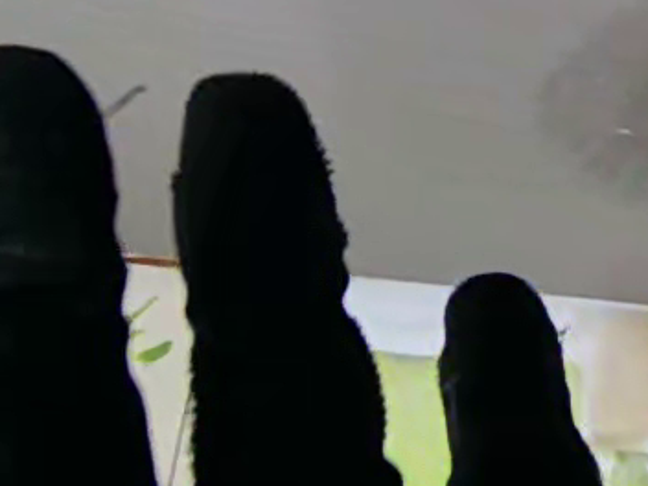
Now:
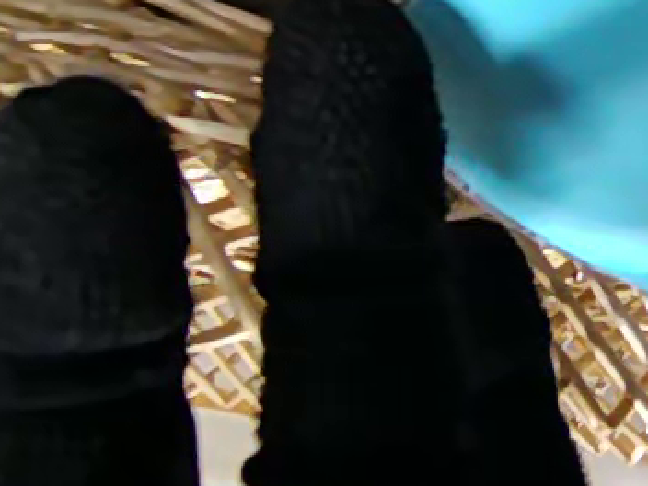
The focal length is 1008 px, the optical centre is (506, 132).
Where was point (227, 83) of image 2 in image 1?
out of view
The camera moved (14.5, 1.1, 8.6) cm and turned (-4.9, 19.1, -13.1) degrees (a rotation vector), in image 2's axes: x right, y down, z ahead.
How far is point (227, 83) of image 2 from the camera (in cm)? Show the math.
In image 1: out of view, so can't triangulate
Depth ≈ 20.4 cm
